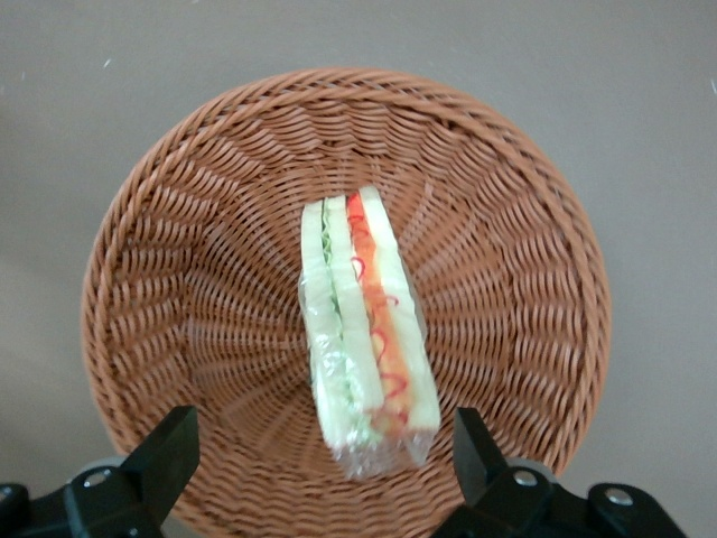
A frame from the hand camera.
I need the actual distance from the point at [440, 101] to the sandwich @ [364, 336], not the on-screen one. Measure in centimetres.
roughly 12.7 centimetres
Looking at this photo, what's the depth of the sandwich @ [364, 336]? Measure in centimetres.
It's roughly 18.9 centimetres from the lens.
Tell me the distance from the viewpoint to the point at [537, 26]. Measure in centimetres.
The camera is 26.7 centimetres from the point at [537, 26].
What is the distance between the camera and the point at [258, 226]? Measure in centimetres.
27.9 centimetres or so.
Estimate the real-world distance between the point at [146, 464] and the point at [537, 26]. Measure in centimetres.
~30.4 centimetres
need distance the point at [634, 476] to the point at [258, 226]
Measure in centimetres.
Best guess: 31.1 centimetres.
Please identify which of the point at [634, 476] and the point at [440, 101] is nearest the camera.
The point at [440, 101].
